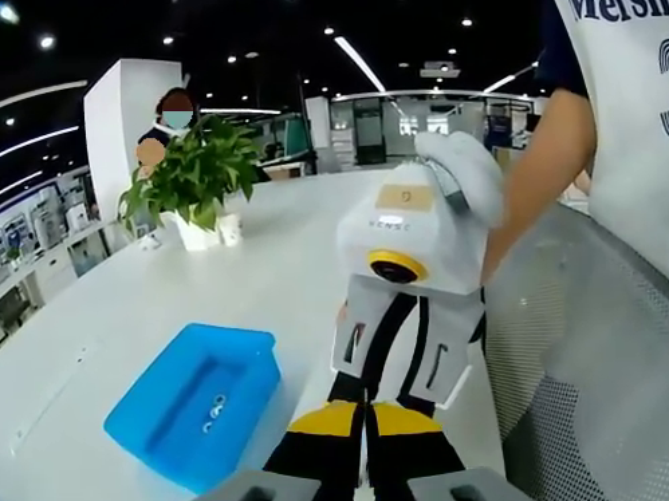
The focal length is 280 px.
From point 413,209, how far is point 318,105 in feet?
18.217

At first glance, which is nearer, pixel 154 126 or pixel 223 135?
pixel 223 135

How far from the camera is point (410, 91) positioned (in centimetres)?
462.1

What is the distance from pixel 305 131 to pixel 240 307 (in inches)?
64.19

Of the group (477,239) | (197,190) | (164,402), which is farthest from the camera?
(197,190)

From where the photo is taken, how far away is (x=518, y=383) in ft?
0.682

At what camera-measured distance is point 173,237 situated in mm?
901

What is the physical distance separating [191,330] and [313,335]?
0.147 metres

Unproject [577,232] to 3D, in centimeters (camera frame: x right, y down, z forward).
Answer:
(24.0, -2.5, 20.5)

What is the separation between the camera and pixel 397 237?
0.112m

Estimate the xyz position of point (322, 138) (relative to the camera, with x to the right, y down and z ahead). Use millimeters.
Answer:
(-264, -2168, 5168)

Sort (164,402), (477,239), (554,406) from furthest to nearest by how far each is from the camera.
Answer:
(164,402) > (554,406) > (477,239)

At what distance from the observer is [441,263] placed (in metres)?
0.111

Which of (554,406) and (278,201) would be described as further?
(278,201)

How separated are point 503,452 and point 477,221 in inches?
7.61

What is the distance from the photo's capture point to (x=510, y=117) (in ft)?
14.390

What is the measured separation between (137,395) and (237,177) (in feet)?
1.773

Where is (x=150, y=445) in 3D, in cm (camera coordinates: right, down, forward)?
(-18.8, 18.1, 18.2)

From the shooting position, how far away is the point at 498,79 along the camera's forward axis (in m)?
4.088

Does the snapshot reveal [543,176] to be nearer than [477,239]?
No

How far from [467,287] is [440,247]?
0.034 metres

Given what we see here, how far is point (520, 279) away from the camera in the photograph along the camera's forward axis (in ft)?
0.894

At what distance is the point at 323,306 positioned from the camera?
15.27 inches
